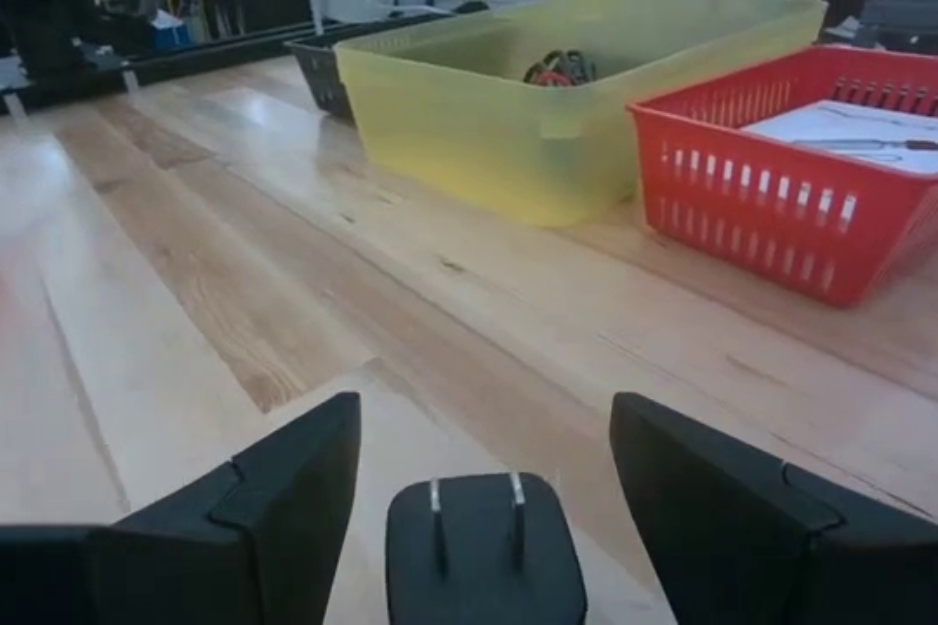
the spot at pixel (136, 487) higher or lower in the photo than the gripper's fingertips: lower
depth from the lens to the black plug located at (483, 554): 9.2 centimetres
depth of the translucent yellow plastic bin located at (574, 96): 22.5 centimetres
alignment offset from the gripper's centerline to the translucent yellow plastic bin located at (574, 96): 4.5 centimetres right; 5.9 centimetres up
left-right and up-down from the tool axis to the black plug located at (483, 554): 0.3 centimetres left; 1.3 centimetres down
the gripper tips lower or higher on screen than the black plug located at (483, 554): higher
